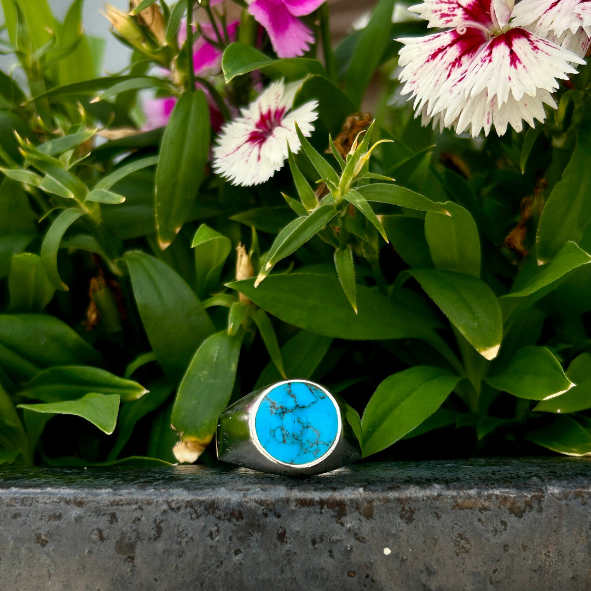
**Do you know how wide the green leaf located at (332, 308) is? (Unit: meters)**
Roughly 0.011 m

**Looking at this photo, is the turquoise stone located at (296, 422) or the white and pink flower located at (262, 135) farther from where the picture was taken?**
The white and pink flower

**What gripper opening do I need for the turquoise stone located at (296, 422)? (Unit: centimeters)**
Roughly 1.3 cm

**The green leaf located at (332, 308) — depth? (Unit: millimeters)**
Roughly 173 mm

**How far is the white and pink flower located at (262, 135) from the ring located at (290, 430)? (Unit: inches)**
Roughly 2.8 in

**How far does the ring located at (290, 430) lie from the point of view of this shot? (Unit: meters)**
Roughly 0.144 m

